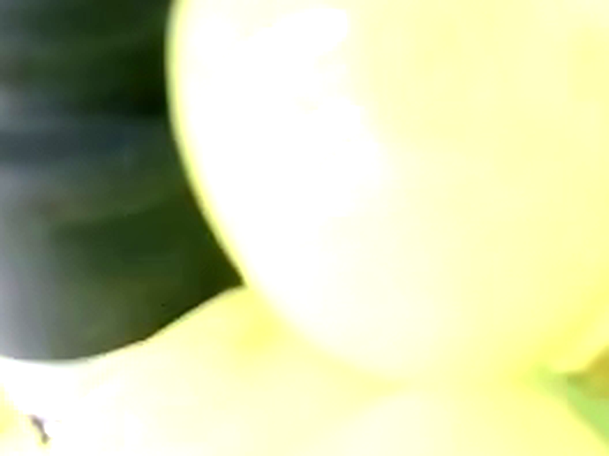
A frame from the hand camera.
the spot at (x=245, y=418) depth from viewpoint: 6.1 centimetres
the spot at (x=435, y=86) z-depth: 5.1 centimetres
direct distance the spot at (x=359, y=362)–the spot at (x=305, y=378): 0.5 centimetres
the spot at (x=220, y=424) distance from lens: 6.1 centimetres
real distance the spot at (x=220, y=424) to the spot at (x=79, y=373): 2.2 centimetres
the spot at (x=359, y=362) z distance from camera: 6.1 centimetres
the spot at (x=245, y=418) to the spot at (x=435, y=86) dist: 3.1 centimetres
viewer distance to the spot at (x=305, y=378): 6.2 centimetres
